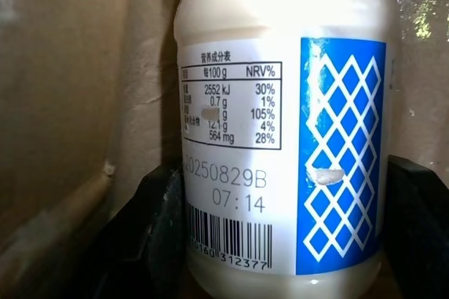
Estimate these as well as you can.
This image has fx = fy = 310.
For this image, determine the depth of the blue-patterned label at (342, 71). Approximately 0.063 metres.
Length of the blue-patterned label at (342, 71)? Looks like 0.050 metres.
